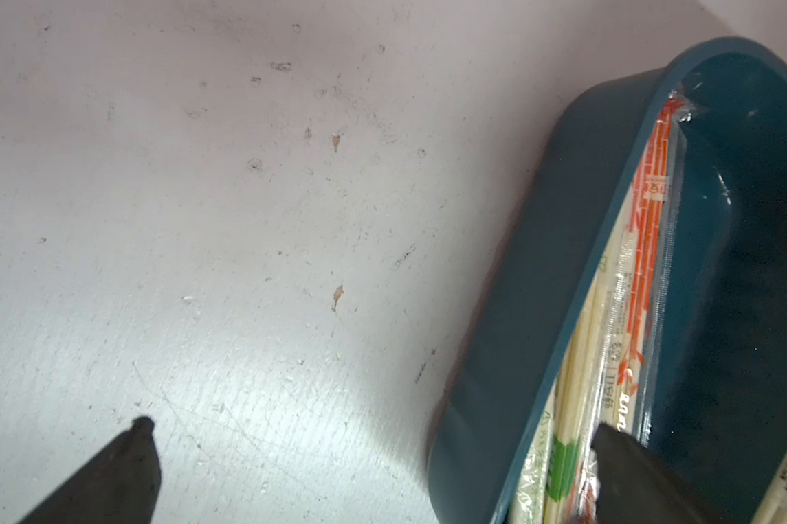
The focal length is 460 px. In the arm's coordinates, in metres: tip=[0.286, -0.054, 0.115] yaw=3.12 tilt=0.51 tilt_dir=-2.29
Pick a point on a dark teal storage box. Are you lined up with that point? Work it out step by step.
Dark teal storage box: at (781, 188)
Going straight down, the gripper lands at: (283, 307)
Gap right in the image ≈ 0.258 m
Gap up in the image ≈ 0.042 m
Image right, in the arm's axes = (cos(yaw), sin(yaw)) = (cos(3.12), sin(3.12)) = (-1.000, 0.022)
Image up, in the arm's axes = (-sin(yaw), cos(yaw)) = (-0.022, -1.000)
Move = gap right · image right + gap up · image up = 0.258 · (-1.000, 0.022) + 0.042 · (-0.022, -1.000) = (-0.259, -0.036) m
New position = tip + move = (0.286, -0.054) + (-0.259, -0.036) = (0.027, -0.090) m
Length of the move = √((-0.259)² + (-0.036)²) = 0.261 m
Lined up (within 0.02 m)? 0.261 ≥ 0.02, so no
